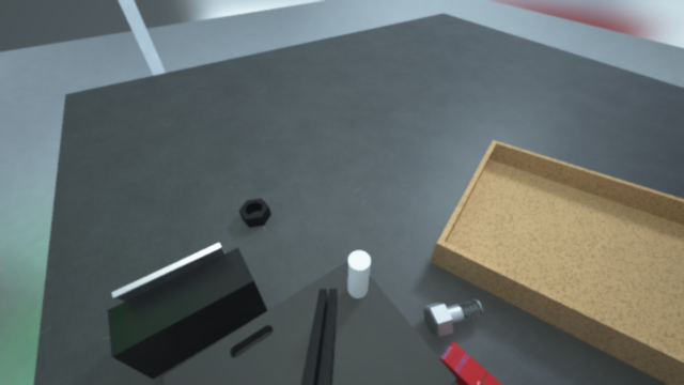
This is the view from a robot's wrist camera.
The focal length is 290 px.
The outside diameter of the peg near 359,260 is 1.7 centimetres.
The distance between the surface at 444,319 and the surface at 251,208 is 25.5 centimetres.
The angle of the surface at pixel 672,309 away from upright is 90°.
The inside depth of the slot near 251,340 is 1.3 centimetres.
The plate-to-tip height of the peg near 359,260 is 4.6 centimetres.
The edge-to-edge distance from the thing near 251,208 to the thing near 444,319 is 20.7 centimetres.
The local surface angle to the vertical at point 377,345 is 90°.
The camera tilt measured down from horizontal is 45°.
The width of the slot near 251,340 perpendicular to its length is 0.9 centimetres.
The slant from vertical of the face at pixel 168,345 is 0°.
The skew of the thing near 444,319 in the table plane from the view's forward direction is 75°.
